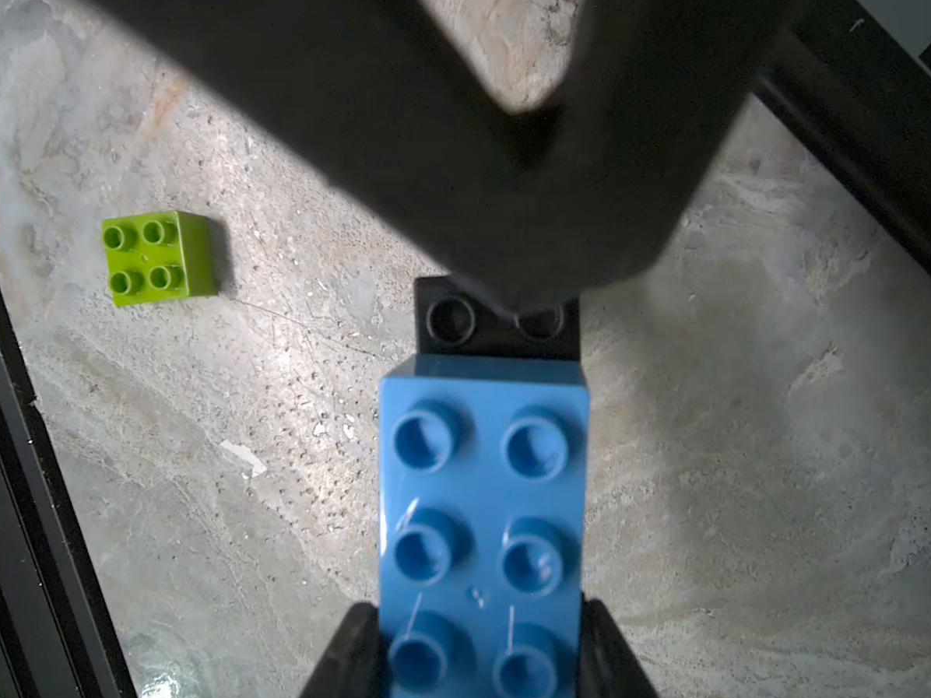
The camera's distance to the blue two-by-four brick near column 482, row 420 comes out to 7.1 centimeters.
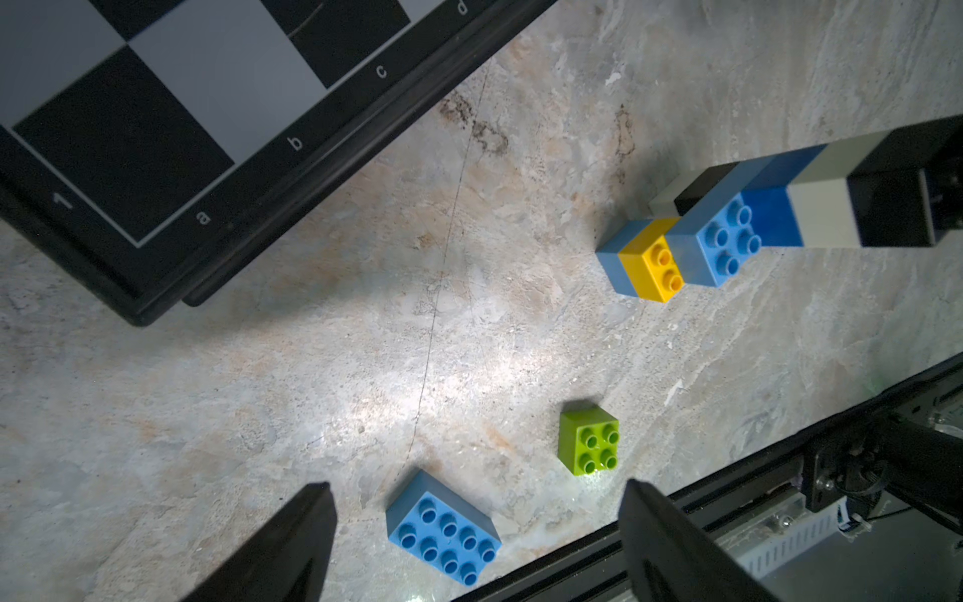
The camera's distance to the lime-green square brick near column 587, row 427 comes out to 20.8 centimeters.
